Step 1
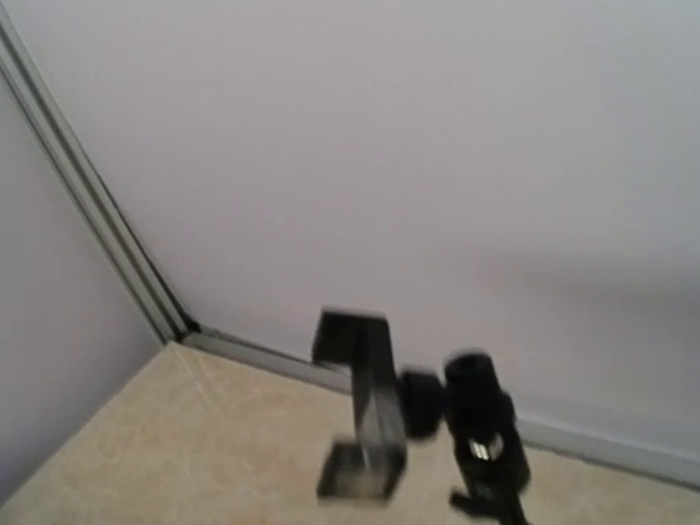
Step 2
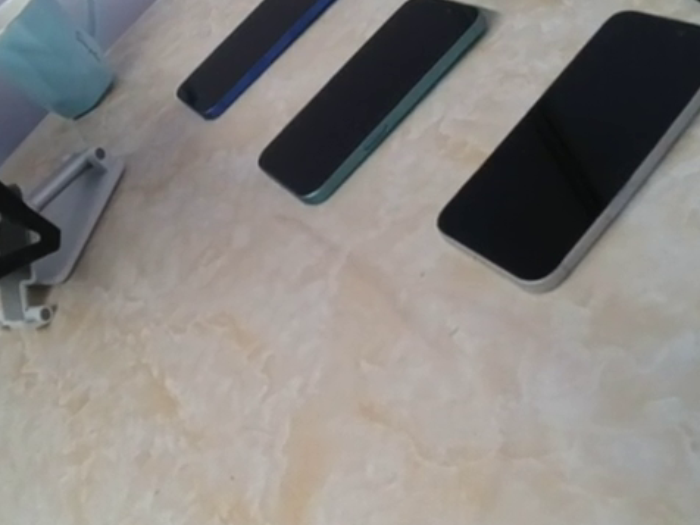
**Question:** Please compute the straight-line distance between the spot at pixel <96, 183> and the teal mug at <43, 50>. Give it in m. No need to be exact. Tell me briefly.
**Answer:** Around 0.15 meters, point to point.

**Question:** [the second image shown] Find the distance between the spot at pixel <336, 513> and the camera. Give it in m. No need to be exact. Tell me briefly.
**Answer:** That's 0.28 meters.

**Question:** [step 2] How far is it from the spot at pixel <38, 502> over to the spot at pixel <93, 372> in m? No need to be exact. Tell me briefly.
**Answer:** Somewhere around 0.08 meters.

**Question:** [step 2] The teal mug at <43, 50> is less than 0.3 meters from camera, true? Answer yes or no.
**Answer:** No.

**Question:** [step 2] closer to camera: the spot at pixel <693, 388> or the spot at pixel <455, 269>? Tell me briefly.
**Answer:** The spot at pixel <693, 388>, by the look of it.

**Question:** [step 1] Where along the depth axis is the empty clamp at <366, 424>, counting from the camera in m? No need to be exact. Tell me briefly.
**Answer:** Approximately 0.24 meters.

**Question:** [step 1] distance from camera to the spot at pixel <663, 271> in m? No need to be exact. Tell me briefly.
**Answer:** It's roughly 0.43 meters from the lens.

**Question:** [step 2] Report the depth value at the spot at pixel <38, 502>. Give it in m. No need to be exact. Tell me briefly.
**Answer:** 0.38 meters, roughly.

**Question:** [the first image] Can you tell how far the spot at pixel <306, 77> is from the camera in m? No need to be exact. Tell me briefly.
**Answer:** 0.50 meters from the camera.

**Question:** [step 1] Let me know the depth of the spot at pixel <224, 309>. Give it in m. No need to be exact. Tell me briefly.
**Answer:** Maybe 0.83 meters.

